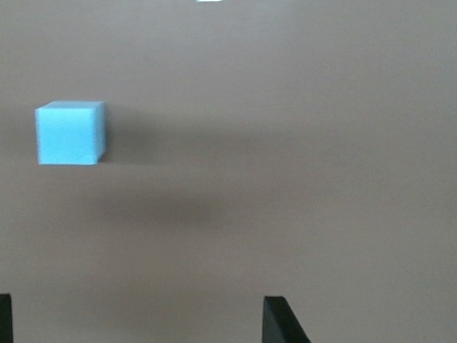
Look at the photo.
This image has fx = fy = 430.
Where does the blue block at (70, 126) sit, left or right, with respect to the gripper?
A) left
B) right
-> A)
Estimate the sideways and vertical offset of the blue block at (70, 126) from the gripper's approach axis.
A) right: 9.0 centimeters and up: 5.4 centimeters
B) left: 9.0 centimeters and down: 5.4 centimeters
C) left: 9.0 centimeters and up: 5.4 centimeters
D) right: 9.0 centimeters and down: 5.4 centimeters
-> C)
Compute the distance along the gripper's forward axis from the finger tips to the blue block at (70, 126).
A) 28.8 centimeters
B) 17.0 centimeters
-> A)
